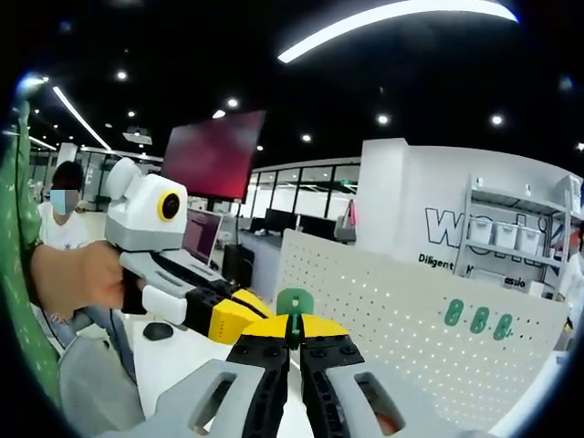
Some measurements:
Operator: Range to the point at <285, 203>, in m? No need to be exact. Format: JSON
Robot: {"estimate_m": 5.18}
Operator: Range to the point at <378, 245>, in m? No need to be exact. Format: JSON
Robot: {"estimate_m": 2.44}
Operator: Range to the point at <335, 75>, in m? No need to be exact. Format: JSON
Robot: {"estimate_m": 1.95}
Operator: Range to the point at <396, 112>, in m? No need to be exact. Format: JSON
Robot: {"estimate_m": 2.27}
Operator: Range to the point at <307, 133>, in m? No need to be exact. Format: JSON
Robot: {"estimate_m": 3.53}
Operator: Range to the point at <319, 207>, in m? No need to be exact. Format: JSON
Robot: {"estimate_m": 4.26}
